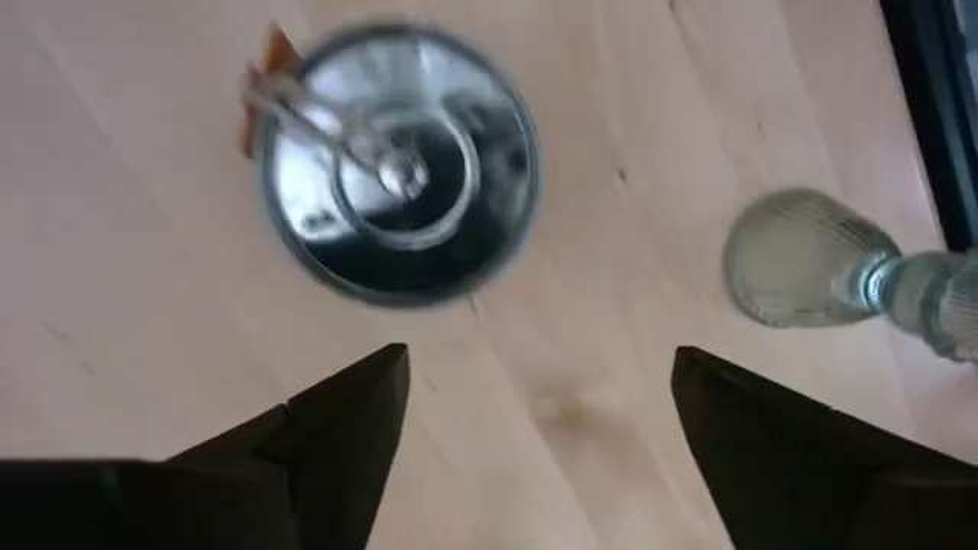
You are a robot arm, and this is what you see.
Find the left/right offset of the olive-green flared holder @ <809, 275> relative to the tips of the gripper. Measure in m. Right: 0.129 m
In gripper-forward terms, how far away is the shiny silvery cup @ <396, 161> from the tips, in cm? 4.0 cm
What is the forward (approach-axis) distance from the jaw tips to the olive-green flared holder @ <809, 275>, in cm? 10.9 cm
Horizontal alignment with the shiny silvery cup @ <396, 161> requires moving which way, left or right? Left
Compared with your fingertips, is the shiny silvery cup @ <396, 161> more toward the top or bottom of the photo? Top
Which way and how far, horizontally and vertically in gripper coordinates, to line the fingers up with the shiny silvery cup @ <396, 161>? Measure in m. Left: 0.036 m, then up: 0.040 m
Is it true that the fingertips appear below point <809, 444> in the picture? No
